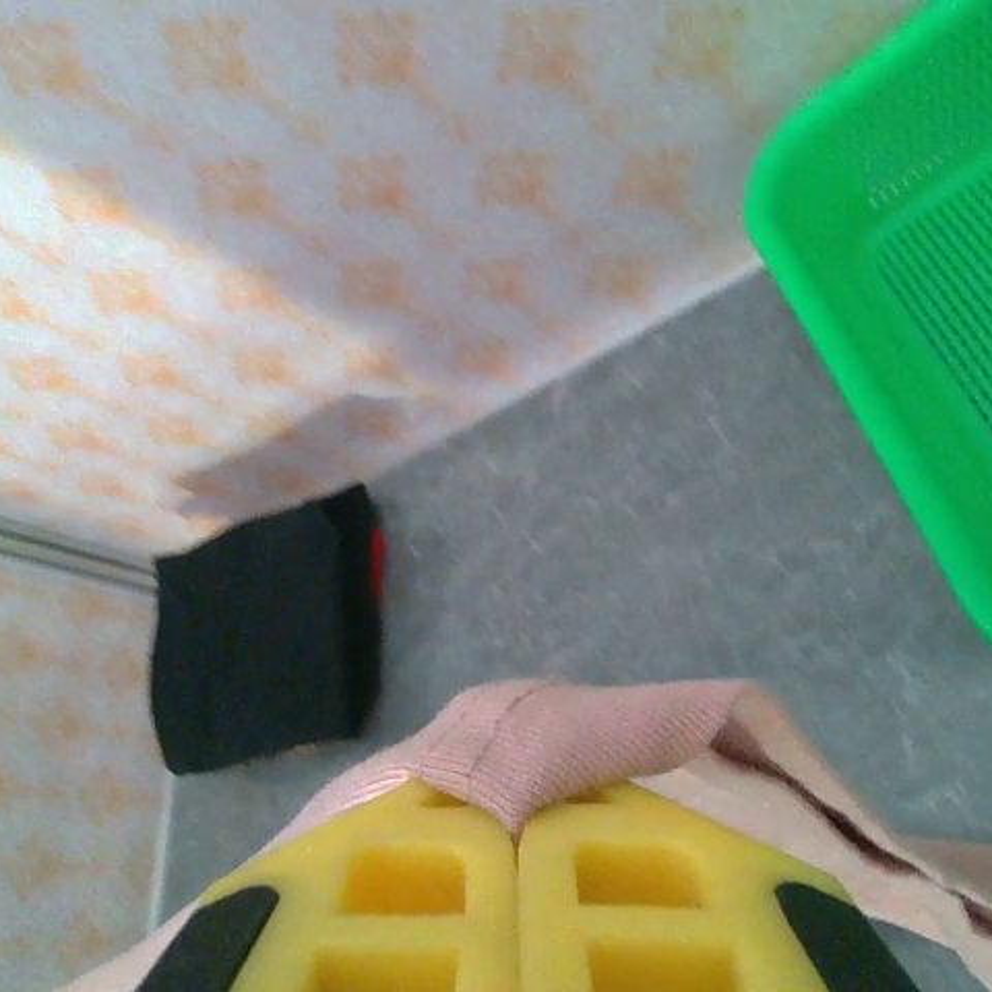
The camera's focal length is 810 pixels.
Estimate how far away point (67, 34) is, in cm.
43.9
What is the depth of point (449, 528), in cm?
71.0
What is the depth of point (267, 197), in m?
0.544
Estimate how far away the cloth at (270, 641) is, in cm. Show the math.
Actual size ≈ 20.7 cm
Endpoints: (243, 526), (296, 745)
Size in pixels = sqrt((296 - 243)^2 + (745 - 526)^2) = 225 px
Distance = focal length * actual size / size in pixels = 810 * 20.7 / 225 = 74.5 cm
